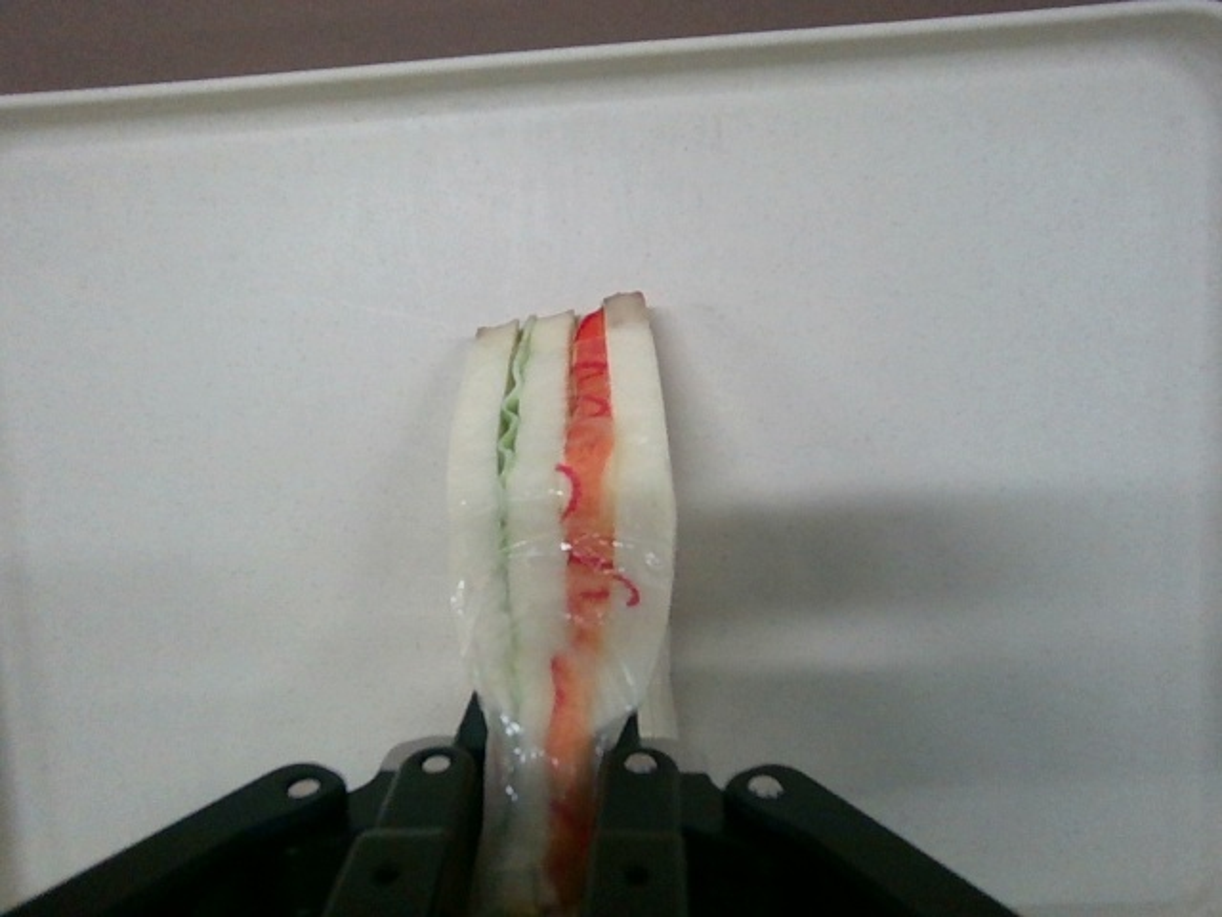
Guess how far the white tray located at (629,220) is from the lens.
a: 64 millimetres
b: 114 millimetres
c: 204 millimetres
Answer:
c
